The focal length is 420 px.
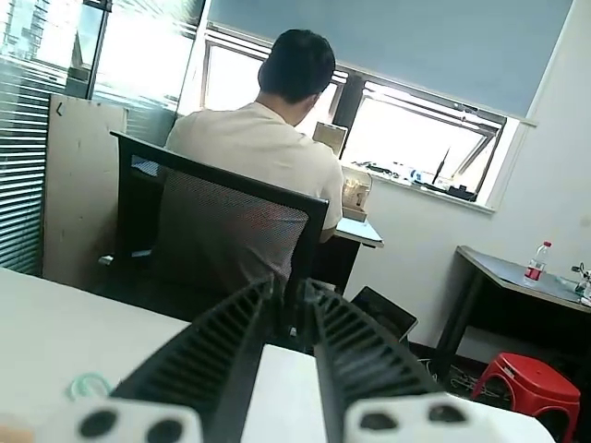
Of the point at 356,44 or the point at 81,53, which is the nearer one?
the point at 81,53

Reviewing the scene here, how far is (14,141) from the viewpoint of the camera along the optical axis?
3.656ft

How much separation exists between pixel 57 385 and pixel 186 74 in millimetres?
2055

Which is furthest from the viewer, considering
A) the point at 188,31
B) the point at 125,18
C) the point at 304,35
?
the point at 188,31

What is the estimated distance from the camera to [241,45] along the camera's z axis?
95.77 inches

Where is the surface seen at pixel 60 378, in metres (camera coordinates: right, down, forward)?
(-0.265, 0.170, 0.450)

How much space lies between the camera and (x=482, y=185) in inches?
103.41

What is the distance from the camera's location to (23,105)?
1123 millimetres

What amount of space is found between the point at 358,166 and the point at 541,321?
1431 mm

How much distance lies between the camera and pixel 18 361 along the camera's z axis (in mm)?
454

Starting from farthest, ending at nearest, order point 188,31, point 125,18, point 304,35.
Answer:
point 188,31 > point 125,18 > point 304,35

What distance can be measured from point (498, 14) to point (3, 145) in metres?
2.422

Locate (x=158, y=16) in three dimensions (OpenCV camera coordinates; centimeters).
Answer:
(-63.0, -87.8, 178.4)

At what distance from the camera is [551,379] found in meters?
1.963

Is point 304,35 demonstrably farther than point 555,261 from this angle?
No

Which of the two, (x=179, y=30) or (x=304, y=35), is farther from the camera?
(x=179, y=30)

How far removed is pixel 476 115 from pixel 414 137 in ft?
1.267

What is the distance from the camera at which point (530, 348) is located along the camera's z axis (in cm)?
253.0

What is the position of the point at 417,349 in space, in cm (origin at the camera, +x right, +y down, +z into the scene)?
(71.4, 81.5, 266.4)

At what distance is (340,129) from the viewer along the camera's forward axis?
7.405 feet

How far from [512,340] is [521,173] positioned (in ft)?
3.356

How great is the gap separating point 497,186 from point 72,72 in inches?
91.38

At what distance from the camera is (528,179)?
8.535 feet
